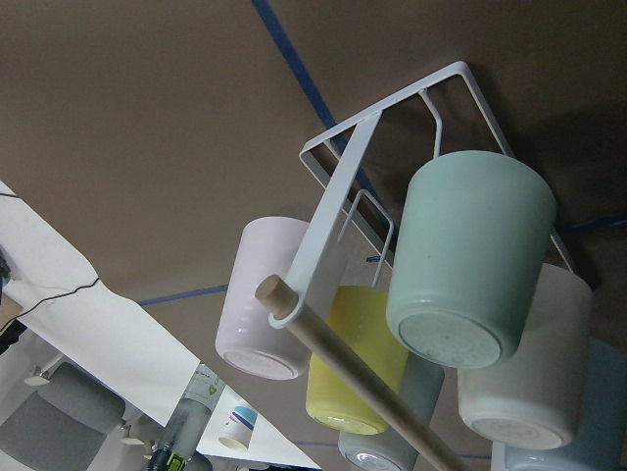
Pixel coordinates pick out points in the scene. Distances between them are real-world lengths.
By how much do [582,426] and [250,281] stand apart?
20.6cm

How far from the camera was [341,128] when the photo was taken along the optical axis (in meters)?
0.32

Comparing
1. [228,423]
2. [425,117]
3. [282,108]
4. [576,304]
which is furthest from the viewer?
[228,423]

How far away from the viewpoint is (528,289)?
19.3 centimetres

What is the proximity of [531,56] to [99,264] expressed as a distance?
0.53 meters

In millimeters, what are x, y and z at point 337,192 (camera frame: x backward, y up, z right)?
(-247, 25, 13)

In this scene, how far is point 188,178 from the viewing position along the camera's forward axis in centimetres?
41.4

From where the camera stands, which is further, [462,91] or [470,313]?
[462,91]

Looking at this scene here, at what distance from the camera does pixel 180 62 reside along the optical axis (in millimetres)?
330

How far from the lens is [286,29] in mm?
289

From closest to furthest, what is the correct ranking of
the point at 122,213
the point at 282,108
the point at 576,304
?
the point at 576,304 < the point at 282,108 < the point at 122,213

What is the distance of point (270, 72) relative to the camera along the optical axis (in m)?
0.31

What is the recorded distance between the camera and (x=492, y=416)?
226mm

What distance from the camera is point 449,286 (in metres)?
0.18

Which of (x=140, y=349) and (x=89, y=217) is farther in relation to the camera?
(x=140, y=349)

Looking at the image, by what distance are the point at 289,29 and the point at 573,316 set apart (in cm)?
23.6

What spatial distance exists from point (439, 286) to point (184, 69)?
252mm

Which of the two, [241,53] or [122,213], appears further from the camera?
[122,213]

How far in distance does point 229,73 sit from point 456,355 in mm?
242

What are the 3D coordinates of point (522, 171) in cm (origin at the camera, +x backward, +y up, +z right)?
(-21.0, 3.1, 9.6)

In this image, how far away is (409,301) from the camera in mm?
190

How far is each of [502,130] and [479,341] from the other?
161mm

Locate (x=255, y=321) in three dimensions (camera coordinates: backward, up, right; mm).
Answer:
(-260, -47, -34)
